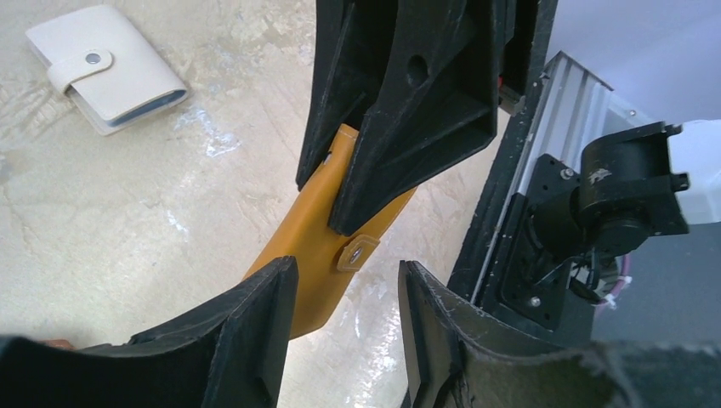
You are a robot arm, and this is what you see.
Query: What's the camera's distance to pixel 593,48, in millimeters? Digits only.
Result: 511
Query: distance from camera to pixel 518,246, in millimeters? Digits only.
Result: 380
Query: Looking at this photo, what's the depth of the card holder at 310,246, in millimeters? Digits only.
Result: 157
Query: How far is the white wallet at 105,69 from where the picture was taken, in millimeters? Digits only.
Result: 295
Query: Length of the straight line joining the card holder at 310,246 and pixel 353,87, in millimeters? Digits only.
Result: 68
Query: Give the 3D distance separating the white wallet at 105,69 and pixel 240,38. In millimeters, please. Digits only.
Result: 131
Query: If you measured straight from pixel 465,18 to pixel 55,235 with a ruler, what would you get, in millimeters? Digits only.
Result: 309
